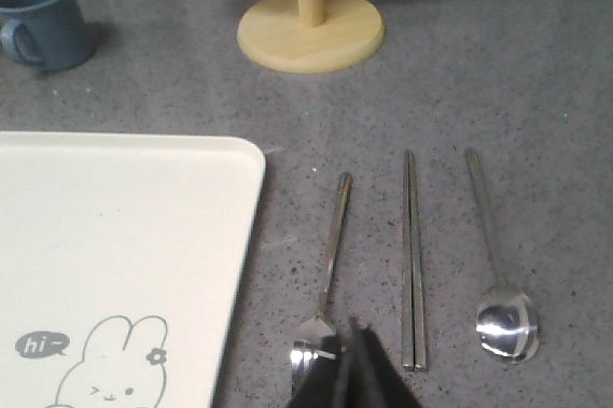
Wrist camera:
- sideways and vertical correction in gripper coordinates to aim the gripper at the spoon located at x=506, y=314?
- right 9.7 centimetres, down 9.2 centimetres
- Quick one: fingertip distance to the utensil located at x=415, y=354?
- 20.1 centimetres
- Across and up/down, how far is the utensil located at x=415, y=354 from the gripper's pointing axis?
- right 3.9 centimetres, down 10.6 centimetres
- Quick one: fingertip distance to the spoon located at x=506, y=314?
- 23.2 centimetres
